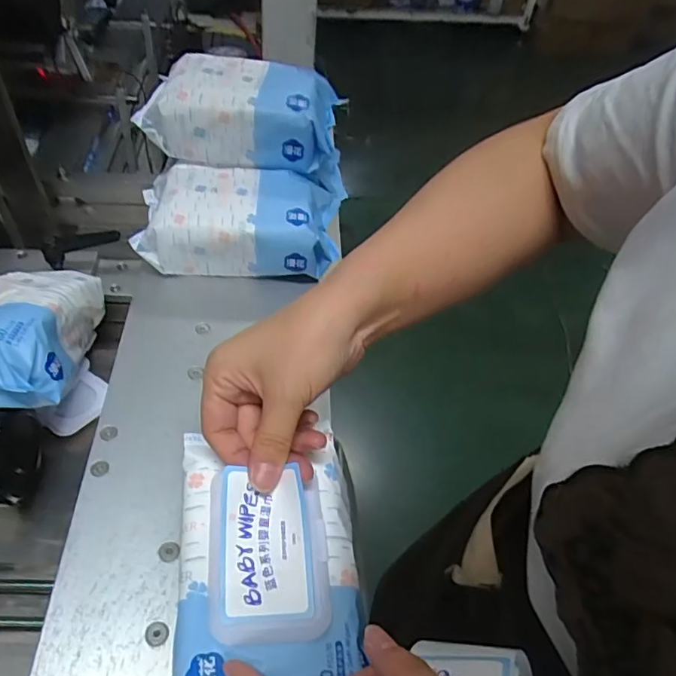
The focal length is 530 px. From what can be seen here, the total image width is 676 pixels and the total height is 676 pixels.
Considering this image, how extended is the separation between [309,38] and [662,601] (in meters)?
1.106

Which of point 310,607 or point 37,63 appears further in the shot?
point 37,63

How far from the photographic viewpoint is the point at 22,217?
625 mm

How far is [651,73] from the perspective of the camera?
0.299 metres

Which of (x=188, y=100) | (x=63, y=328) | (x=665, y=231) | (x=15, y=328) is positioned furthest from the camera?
(x=188, y=100)

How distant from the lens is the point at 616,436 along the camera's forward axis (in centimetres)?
22.5

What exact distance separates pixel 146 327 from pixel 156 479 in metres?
0.149

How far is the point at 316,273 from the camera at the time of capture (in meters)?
0.506

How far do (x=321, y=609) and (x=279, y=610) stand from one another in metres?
0.021

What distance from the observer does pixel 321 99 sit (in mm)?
535

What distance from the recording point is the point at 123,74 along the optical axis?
839 millimetres

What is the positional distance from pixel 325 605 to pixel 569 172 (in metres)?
0.283

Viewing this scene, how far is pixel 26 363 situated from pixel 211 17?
40.79 inches

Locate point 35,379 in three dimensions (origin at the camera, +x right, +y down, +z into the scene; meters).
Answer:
(-0.214, 0.030, 0.353)

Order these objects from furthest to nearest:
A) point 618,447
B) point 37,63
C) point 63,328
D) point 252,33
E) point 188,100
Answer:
point 252,33
point 37,63
point 188,100
point 63,328
point 618,447

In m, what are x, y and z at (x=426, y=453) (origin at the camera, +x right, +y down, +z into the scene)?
(0.265, 0.359, 1.620)

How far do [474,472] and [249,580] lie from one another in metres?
1.491

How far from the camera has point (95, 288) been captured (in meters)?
0.454

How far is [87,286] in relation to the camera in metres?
0.442

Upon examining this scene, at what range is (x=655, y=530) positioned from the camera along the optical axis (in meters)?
0.197

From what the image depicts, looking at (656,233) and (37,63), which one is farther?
(37,63)

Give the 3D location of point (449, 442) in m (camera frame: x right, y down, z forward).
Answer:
(0.337, 0.330, 1.643)

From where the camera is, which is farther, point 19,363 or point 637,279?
point 19,363
